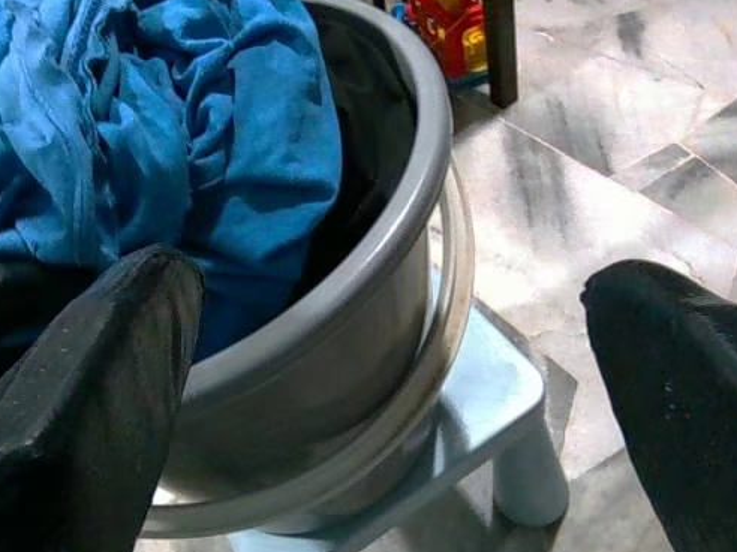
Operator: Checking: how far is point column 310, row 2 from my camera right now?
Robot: Point column 310, row 2 sits about 38.5 centimeters away.
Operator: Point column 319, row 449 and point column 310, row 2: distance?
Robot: About 27.6 centimeters, straight-line.
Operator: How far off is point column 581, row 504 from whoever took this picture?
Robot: 72.4 centimeters from the camera.
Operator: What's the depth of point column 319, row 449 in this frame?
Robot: Around 31.1 centimeters.
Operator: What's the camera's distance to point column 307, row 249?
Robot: 26.8 centimeters, roughly.
